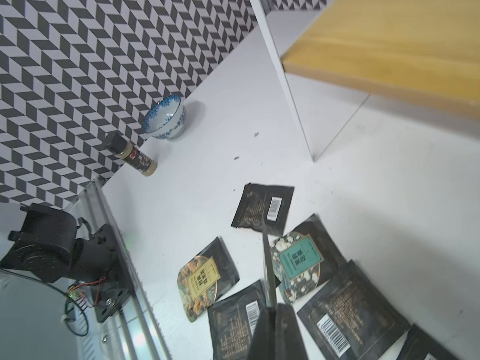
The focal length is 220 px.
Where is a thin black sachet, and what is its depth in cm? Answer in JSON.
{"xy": [354, 324], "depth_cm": 23.0}
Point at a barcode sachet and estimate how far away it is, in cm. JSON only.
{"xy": [326, 324], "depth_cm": 24.0}
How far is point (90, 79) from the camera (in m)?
0.513
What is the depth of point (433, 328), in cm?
20.7
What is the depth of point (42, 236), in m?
0.311
